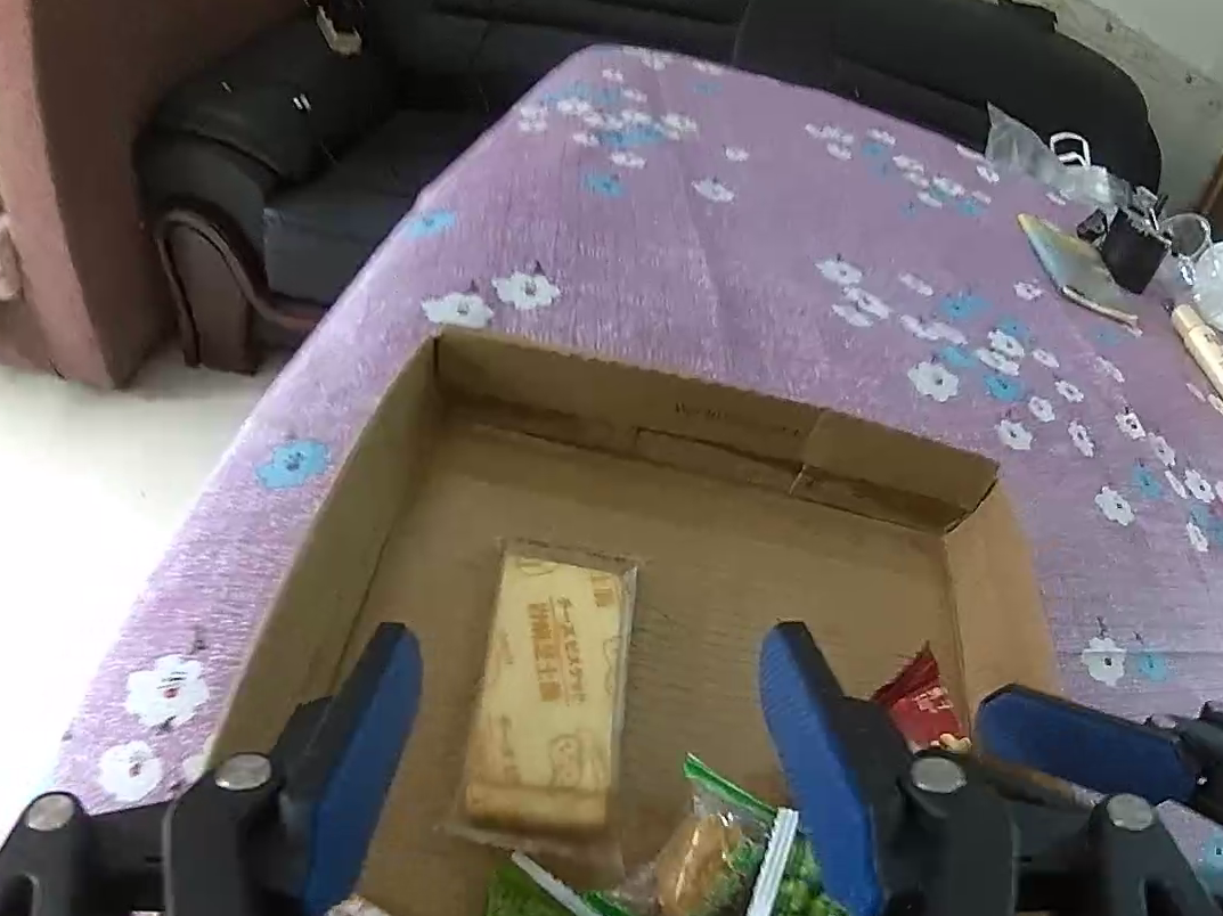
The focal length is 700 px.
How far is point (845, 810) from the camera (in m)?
0.07
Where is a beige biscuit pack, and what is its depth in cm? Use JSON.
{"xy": [539, 773], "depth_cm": 15.4}
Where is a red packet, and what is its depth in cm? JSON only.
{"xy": [920, 705], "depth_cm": 16.2}
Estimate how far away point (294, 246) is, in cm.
99.4
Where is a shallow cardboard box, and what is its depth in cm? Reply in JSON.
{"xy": [755, 509], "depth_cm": 23.1}
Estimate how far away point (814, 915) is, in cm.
12.3
